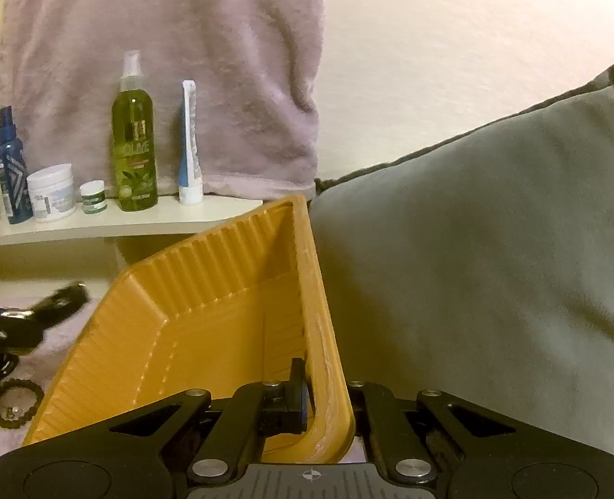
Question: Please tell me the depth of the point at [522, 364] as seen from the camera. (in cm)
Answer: 14.0

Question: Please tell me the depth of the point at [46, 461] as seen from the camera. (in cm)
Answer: 4.3

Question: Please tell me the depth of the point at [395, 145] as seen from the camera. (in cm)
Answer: 46.4

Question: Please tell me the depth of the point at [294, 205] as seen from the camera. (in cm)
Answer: 29.2

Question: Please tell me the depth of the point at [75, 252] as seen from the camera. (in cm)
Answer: 42.7

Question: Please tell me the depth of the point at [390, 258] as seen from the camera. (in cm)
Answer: 23.0

